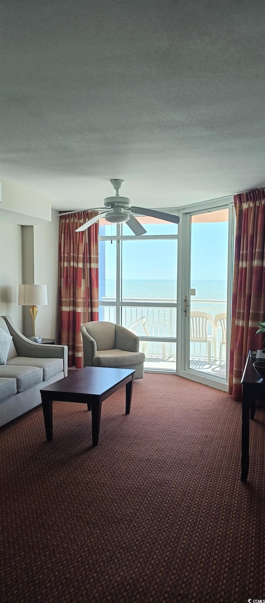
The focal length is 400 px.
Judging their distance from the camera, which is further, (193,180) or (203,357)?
(203,357)

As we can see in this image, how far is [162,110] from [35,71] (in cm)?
81

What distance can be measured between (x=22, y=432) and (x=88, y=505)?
4.70 ft

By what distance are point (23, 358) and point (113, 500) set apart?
8.43 ft

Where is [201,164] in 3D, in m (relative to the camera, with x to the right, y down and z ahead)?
(0.61, -1.22, 3.60)

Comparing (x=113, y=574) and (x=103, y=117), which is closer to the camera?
(x=113, y=574)

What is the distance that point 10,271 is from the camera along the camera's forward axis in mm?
5191

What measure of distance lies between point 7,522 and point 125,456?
3.54 ft

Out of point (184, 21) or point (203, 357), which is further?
point (203, 357)

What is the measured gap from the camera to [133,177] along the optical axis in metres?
4.12

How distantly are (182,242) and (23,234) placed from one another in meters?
2.22

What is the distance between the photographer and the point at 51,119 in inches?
103

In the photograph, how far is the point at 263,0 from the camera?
1.47 metres

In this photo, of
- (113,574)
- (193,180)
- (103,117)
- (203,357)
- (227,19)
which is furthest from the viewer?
(203,357)

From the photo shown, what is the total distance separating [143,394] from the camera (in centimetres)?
490

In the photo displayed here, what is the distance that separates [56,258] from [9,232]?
3.71 feet

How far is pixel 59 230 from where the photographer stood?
624cm

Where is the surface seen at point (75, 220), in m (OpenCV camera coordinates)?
(-0.87, -1.23, 6.15)

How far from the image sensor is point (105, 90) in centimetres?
219

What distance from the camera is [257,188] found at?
4438 millimetres

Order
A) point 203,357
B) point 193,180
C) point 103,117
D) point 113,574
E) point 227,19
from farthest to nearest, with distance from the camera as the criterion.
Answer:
1. point 203,357
2. point 193,180
3. point 103,117
4. point 113,574
5. point 227,19

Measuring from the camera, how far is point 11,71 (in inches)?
79.0

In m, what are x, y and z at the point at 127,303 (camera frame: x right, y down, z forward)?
(-0.08, 0.03, 6.28)
